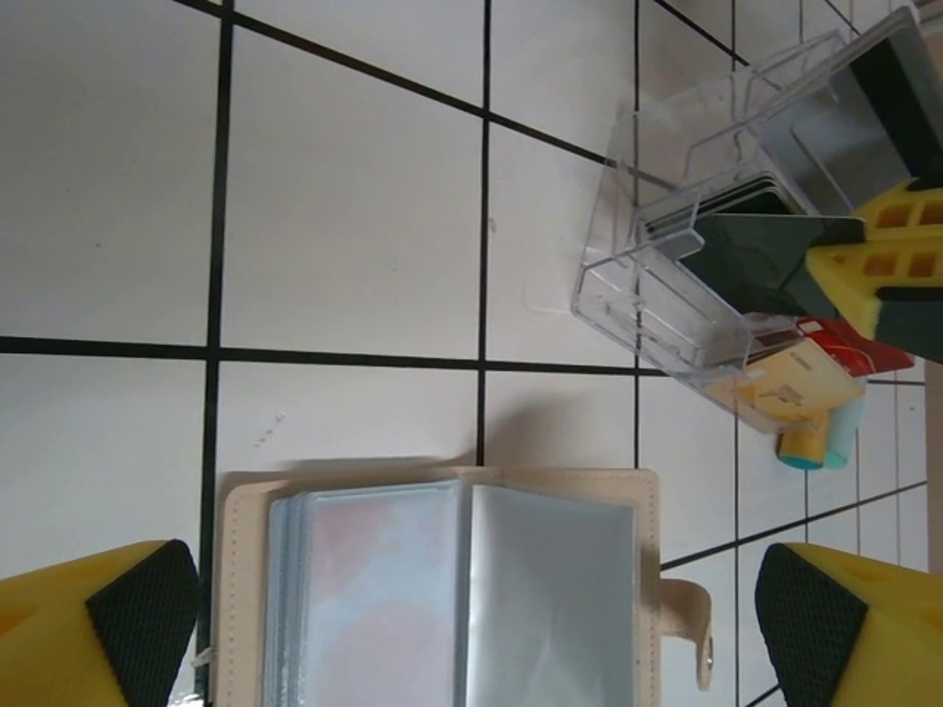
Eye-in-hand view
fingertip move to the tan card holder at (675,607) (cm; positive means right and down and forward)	(+7.3, +10.1, +7.8)
